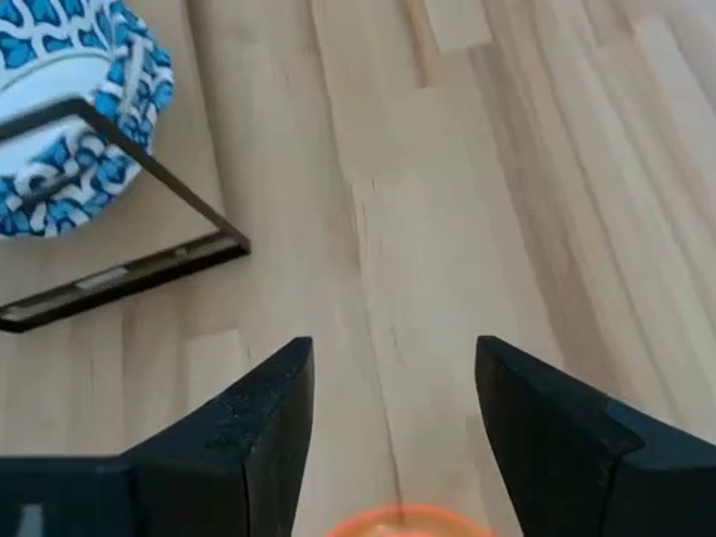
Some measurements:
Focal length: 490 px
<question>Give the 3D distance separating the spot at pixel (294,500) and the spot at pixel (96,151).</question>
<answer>26 cm</answer>
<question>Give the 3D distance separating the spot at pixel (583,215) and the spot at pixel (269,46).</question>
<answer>29 cm</answer>
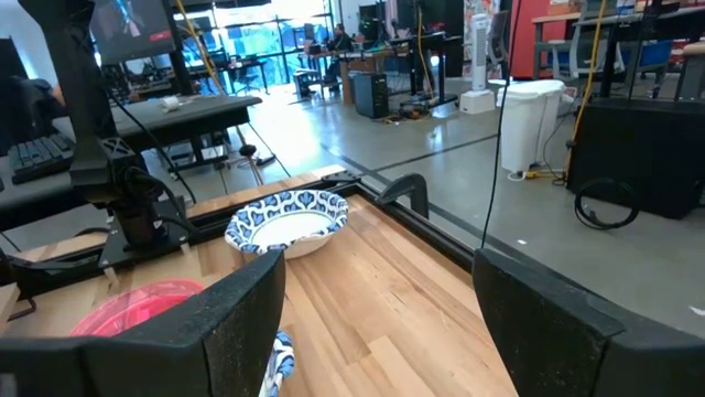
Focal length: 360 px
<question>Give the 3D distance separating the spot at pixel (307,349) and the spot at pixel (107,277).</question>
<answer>36 cm</answer>
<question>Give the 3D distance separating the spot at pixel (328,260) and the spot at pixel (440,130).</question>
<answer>364 cm</answer>
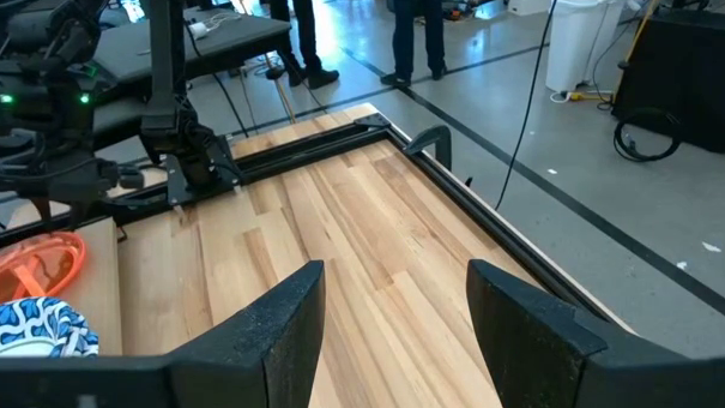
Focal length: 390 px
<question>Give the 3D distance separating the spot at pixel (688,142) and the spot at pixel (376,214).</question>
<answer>222 cm</answer>
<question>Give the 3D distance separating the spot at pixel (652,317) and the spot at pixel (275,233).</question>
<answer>138 cm</answer>
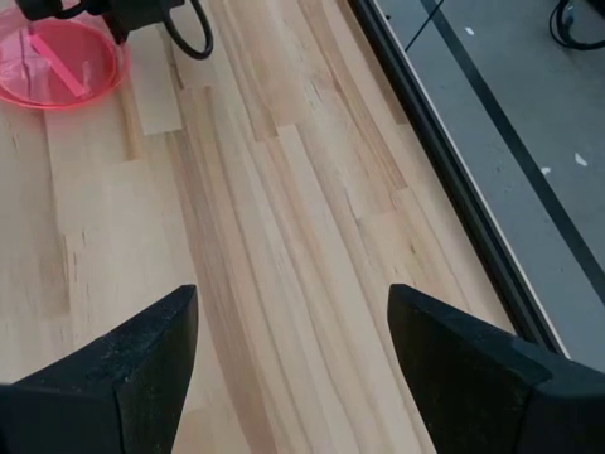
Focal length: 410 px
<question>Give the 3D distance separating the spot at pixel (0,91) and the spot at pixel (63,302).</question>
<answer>24 cm</answer>
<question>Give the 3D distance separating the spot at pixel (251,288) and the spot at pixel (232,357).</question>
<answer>6 cm</answer>
